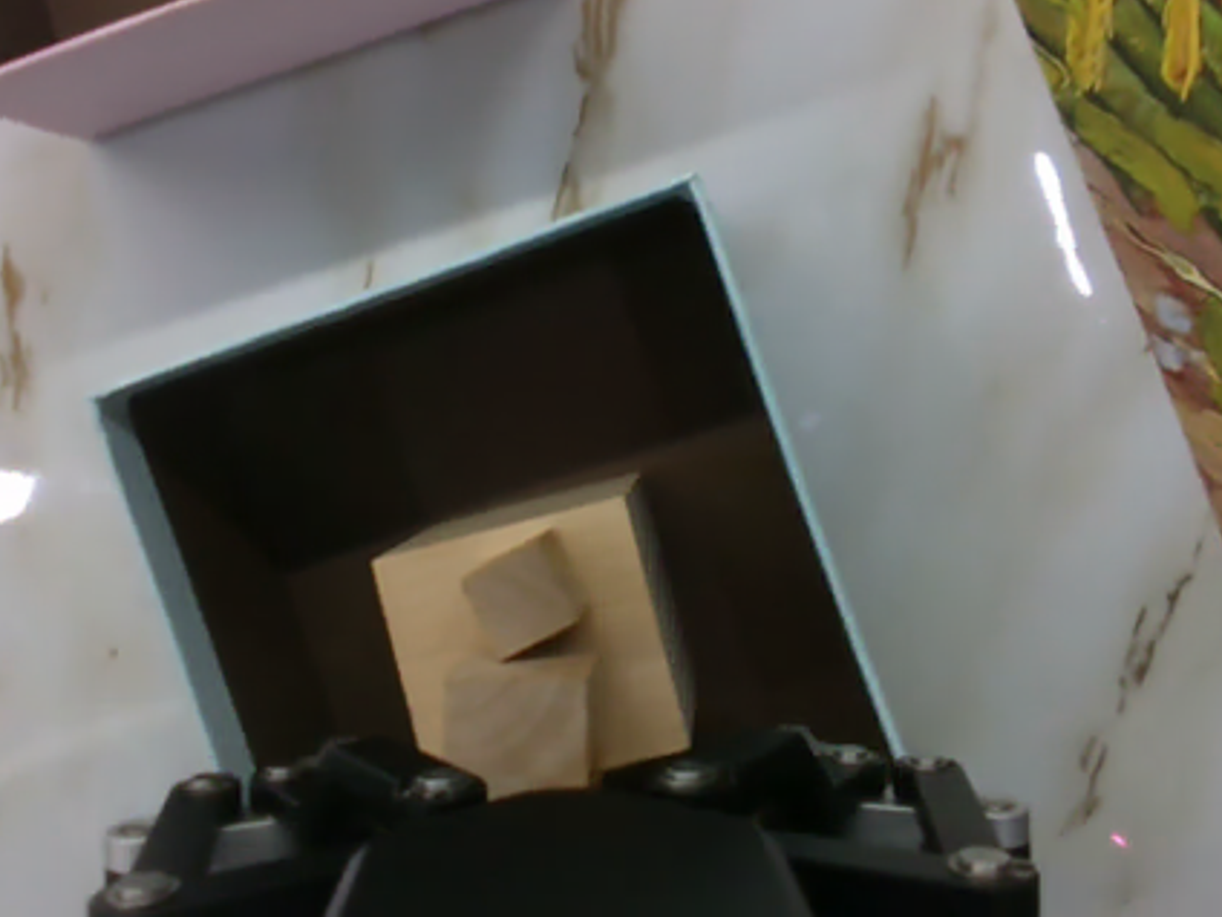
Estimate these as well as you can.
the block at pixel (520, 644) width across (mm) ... 23
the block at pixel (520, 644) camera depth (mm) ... 275
